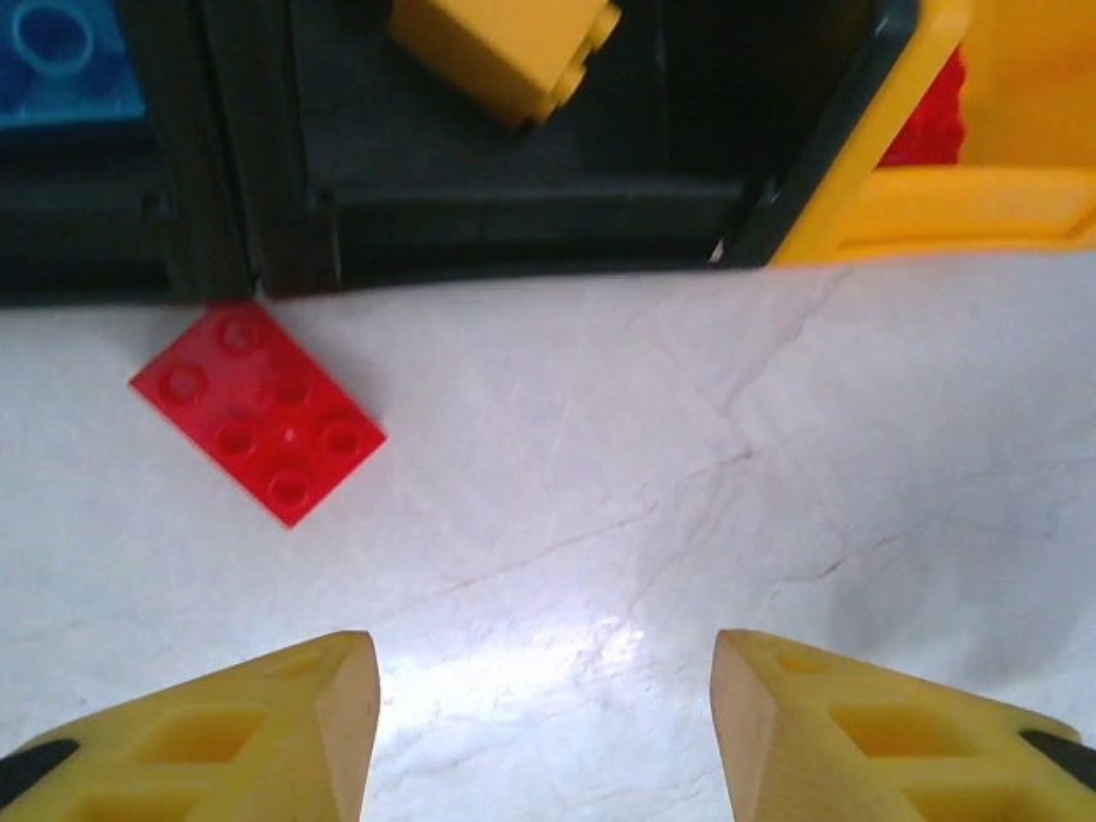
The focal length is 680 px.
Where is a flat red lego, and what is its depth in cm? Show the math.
Pixel: (257, 411)
Opposite edges: (183, 333), (335, 487)
Apparent span = √((335 − 183)² + (487 − 333)²) = 216 px
True span ≈ 4.7 cm
Distance = focal length × true span ÷ apparent span = 680 × 4.7 ÷ 216 = 14.8 cm
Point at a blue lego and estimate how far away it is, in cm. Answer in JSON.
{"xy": [60, 60], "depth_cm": 12.9}
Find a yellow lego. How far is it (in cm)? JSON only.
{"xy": [506, 52], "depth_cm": 14.3}
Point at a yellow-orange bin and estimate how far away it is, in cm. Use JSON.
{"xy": [959, 197], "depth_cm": 17.2}
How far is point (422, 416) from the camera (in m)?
0.181
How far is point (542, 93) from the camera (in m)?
0.150
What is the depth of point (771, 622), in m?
0.223
